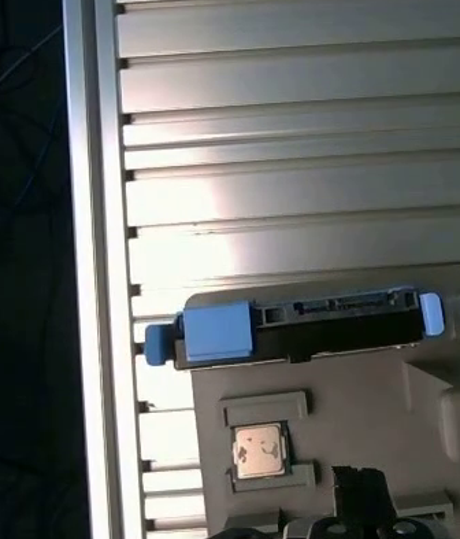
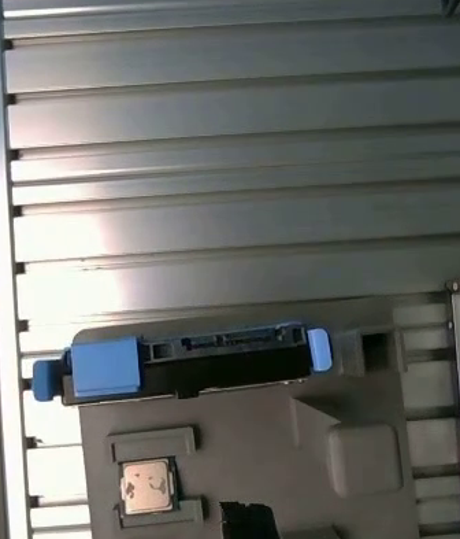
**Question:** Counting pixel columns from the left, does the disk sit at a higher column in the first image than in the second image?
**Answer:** yes

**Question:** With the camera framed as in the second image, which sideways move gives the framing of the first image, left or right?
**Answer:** left

